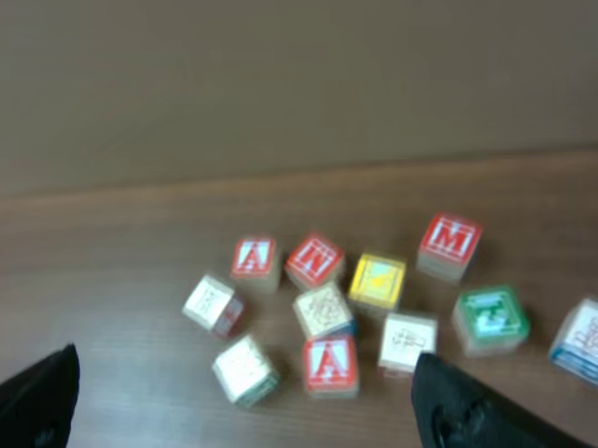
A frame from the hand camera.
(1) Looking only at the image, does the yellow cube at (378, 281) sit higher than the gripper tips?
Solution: yes
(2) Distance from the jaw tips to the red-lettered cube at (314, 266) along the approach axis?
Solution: 18.2cm
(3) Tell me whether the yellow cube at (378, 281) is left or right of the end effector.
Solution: right
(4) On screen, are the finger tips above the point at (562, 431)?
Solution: yes
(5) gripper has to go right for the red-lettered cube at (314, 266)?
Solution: yes
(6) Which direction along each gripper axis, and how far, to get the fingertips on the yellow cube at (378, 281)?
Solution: right by 8.9cm / down by 7.9cm / forward by 16.1cm
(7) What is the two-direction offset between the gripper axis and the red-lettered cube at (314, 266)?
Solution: right by 4.9cm / down by 8.0cm
